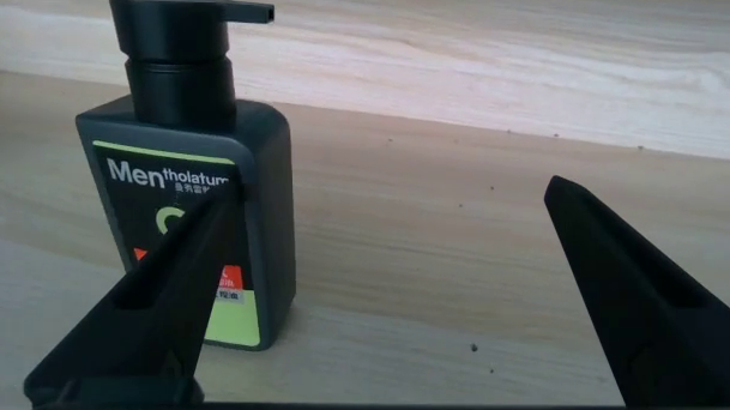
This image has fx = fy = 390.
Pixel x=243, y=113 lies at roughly 14.9 cm from the camera.
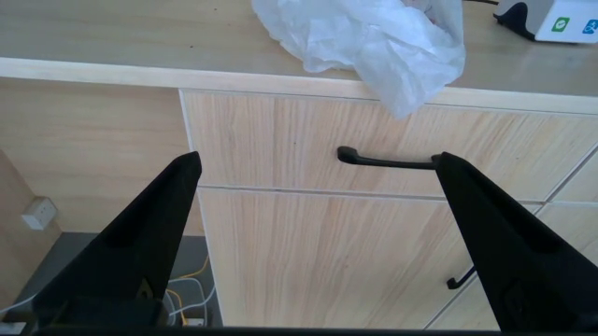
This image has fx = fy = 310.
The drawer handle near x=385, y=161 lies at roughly 34.4 cm from the camera.
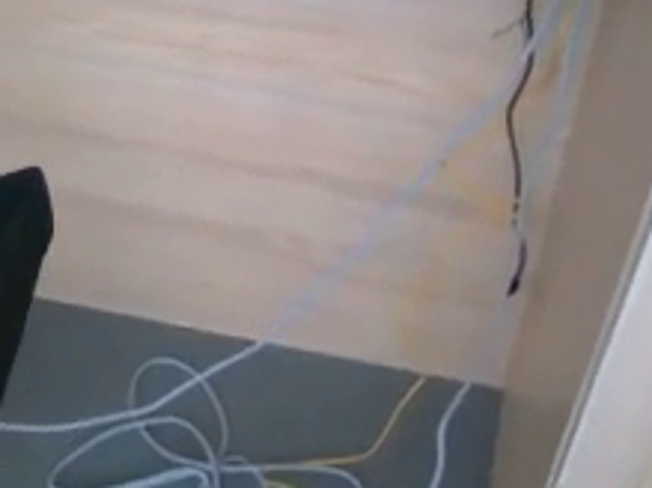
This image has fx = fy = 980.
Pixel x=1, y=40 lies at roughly 113.8 cm from the camera.
